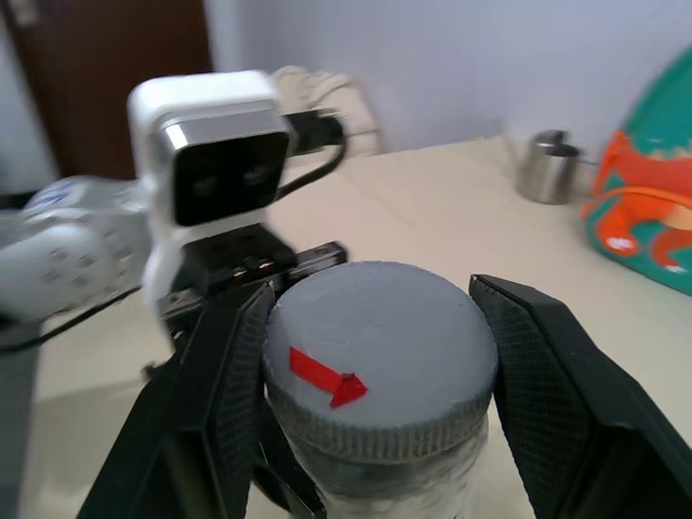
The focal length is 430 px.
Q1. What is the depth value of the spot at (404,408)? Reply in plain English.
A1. The spot at (404,408) sits about 0.072m away.

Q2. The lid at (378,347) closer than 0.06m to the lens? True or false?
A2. false

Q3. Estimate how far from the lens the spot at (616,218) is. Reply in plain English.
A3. That's 0.450m.

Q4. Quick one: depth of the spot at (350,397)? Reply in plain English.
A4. I'd say 0.073m.

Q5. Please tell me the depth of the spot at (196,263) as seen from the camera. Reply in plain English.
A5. The spot at (196,263) sits about 0.154m away.

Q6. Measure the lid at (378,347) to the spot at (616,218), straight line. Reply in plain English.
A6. Estimated: 0.470m.

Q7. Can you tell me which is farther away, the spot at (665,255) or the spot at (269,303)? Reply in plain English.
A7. It would be the spot at (665,255).

